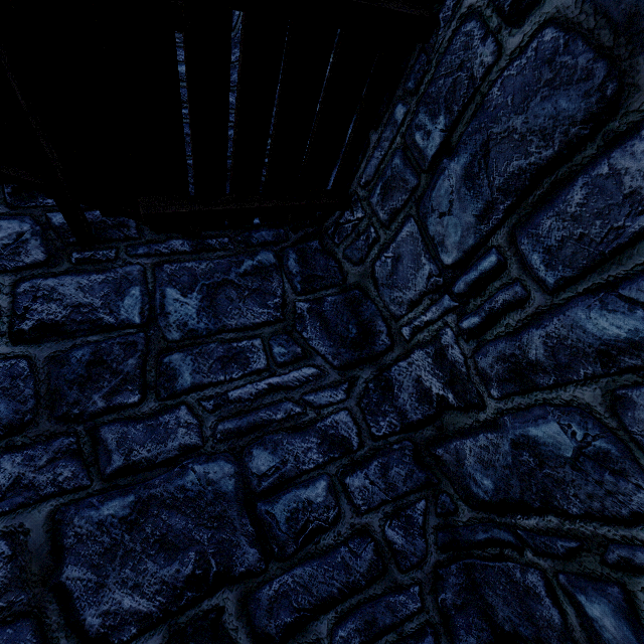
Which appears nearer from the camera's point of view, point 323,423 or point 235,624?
point 235,624

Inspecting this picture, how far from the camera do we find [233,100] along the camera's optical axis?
412 cm

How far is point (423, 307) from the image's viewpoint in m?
2.39

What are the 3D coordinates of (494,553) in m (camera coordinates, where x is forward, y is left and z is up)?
(2.21, -1.19, -1.60)

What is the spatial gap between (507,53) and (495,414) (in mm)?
1906

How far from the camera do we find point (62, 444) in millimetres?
2102

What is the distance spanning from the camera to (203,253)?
9.91 feet

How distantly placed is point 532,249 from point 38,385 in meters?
3.15

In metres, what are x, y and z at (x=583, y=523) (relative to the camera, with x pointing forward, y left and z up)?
(1.64, -1.33, -1.03)

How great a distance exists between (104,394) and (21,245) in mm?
1454

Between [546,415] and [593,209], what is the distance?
102 cm

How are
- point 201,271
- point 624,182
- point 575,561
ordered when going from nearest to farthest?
point 624,182, point 575,561, point 201,271

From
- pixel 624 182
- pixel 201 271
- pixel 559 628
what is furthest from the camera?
pixel 201 271

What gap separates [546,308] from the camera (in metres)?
1.59

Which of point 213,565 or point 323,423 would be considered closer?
point 213,565

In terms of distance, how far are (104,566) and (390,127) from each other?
3383 mm

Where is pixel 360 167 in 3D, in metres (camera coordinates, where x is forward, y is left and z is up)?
(2.74, -0.33, 1.31)

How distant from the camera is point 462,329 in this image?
210cm

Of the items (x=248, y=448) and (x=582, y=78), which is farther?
(x=248, y=448)

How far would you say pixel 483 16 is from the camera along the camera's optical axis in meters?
1.58

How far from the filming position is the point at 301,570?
2.17 metres

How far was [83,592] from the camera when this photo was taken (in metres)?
1.83

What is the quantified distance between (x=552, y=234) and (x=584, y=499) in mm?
1322
